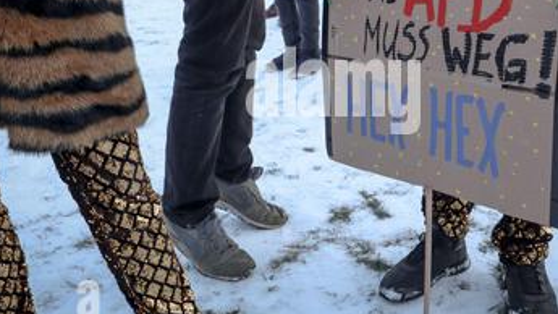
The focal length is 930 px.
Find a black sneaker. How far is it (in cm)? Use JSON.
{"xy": [414, 267], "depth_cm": 231.1}
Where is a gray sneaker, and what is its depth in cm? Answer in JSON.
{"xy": [212, 250], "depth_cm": 238.7}
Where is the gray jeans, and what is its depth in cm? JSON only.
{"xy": [209, 62], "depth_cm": 228.5}
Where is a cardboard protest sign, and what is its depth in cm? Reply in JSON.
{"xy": [463, 42], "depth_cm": 188.0}
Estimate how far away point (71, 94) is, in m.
1.741
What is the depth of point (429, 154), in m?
1.959
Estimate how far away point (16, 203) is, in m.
2.823
